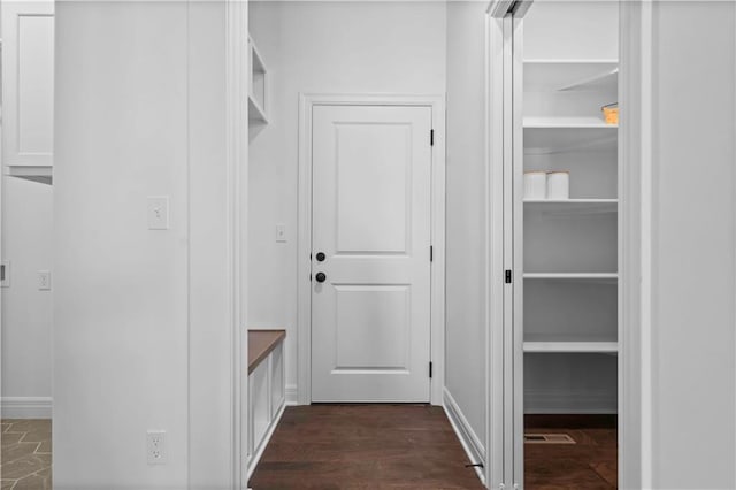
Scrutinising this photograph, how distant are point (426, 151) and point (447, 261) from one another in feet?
2.58

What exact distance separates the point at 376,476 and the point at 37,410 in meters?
1.85

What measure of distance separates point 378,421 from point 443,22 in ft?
8.92

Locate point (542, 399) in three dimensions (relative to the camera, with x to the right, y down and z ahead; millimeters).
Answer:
(1097, 974, 3111)

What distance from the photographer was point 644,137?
968 millimetres

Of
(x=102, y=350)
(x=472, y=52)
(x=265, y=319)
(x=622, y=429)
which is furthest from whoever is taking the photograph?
(x=265, y=319)

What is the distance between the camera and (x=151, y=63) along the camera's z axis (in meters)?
1.72

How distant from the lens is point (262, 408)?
109 inches

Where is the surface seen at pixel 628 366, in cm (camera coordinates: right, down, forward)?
(53, 25, 101)

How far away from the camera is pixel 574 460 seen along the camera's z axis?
2428 millimetres

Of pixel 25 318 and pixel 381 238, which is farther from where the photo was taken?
pixel 381 238

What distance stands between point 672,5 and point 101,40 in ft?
5.61

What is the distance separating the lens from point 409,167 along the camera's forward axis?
135 inches

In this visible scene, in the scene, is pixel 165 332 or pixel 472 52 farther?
pixel 472 52

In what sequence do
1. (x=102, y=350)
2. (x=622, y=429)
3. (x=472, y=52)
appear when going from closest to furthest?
(x=622, y=429) < (x=102, y=350) < (x=472, y=52)

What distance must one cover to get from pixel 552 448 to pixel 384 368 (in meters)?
1.22

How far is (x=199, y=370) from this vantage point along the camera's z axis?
68.5 inches

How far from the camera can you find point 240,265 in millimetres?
1863

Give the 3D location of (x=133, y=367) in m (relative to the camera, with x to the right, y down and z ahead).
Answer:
(-0.82, 0.43, 1.72)

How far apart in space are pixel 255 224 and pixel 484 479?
214 cm

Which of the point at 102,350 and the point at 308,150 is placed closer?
the point at 102,350

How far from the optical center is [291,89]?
3426 millimetres

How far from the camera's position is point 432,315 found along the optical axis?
3.44 meters
